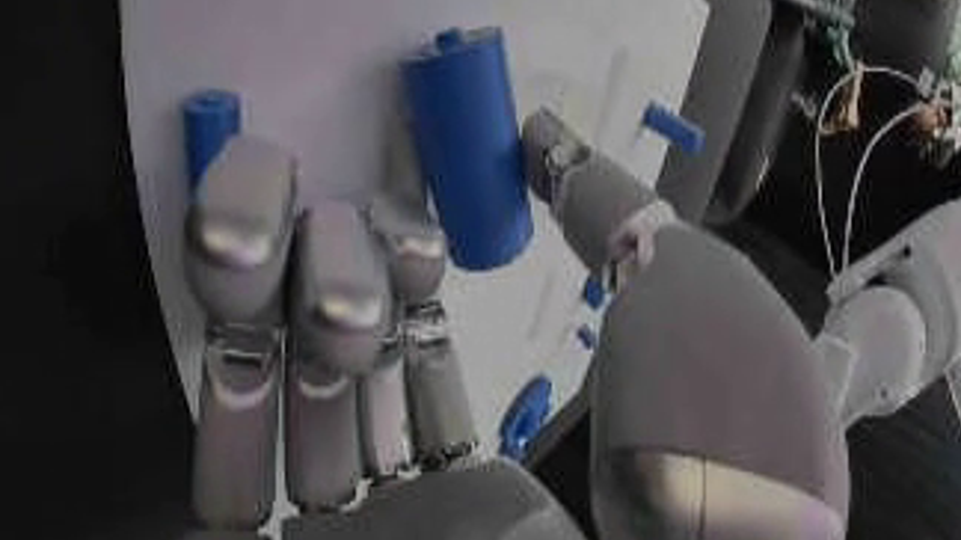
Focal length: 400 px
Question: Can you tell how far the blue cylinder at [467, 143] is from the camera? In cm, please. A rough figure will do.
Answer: Maybe 12 cm.

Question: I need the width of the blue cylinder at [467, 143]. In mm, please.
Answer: Around 32 mm, I'd say.

